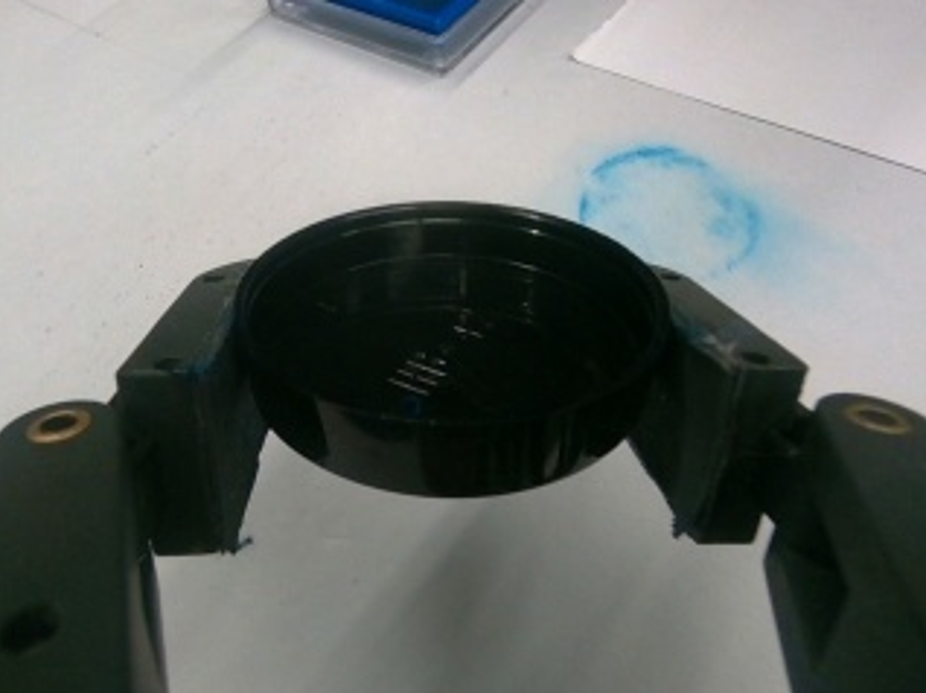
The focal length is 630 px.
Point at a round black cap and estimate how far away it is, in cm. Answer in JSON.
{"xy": [449, 350], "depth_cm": 10.3}
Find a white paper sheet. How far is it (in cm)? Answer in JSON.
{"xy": [851, 71], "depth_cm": 18.4}
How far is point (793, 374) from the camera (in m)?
0.074
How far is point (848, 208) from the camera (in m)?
0.160
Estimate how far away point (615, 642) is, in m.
0.118
